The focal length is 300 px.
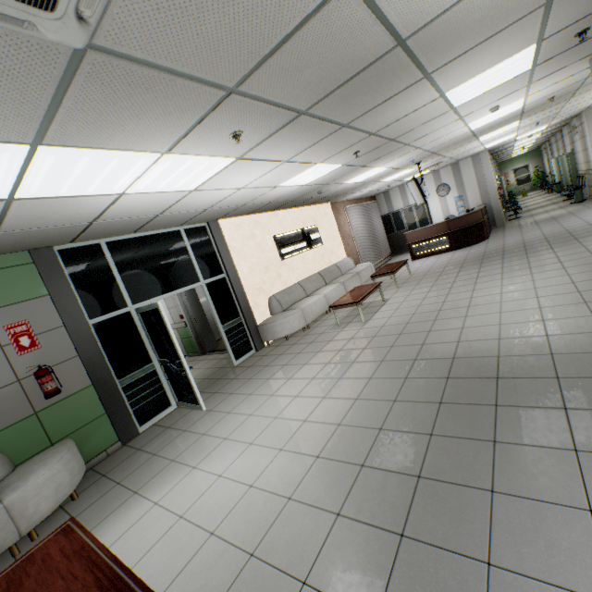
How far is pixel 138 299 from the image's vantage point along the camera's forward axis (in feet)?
17.7

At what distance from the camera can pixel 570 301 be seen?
4.35 meters

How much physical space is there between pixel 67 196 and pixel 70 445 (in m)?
3.22

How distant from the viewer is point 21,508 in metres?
3.17

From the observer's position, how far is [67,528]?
240cm

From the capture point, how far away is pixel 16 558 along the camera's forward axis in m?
3.06

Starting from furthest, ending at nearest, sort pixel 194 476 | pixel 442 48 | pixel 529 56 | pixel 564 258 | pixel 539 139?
pixel 539 139 > pixel 564 258 > pixel 529 56 > pixel 194 476 > pixel 442 48

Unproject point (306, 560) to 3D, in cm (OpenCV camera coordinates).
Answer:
(7, 183, 205)

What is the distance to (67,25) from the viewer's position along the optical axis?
1257 mm

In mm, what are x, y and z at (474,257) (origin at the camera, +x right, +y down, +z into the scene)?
(5480, -1181, 9109)

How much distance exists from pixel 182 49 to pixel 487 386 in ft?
12.7

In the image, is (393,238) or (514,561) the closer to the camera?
(514,561)

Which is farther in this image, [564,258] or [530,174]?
[530,174]

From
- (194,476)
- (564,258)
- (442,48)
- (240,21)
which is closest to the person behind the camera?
(240,21)

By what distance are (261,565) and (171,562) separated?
2.74ft

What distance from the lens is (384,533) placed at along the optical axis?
80.4 inches

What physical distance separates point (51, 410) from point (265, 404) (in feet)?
9.85

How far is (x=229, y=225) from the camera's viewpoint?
7.32 meters

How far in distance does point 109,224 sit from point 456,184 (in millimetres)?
14036

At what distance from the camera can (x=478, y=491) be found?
82.7 inches

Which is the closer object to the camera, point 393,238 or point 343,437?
point 343,437

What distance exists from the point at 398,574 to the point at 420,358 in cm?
281

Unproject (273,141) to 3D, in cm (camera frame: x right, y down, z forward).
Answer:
(-26, -180, 344)
